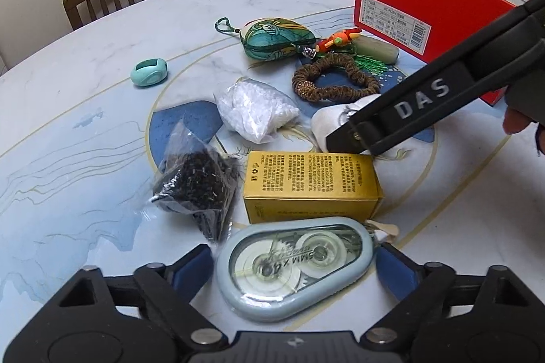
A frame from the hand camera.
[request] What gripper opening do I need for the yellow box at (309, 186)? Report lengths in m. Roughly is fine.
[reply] 0.04 m
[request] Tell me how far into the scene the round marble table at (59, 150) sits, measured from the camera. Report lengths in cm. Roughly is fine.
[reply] About 21 cm.
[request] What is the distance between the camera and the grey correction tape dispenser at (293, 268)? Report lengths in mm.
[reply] Somewhere near 142 mm.
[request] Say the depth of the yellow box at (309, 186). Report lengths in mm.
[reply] I'd say 155 mm.
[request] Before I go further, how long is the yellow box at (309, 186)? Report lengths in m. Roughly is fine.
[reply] It measures roughly 0.07 m.
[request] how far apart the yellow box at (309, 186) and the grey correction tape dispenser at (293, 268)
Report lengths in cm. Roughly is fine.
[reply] My estimate is 4 cm.
